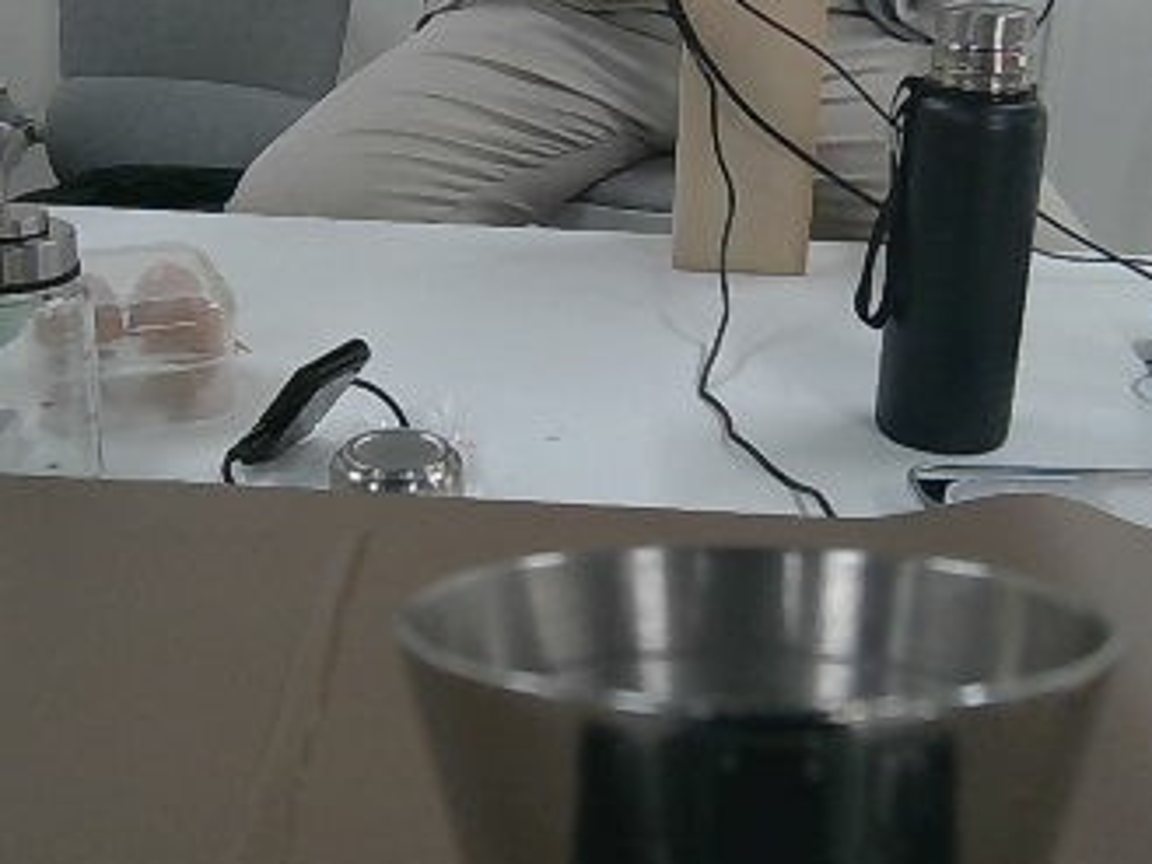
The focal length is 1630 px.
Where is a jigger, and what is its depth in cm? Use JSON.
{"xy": [754, 788], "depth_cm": 19.5}
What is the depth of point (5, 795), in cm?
37.5
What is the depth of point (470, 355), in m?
0.957
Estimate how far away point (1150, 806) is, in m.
0.388
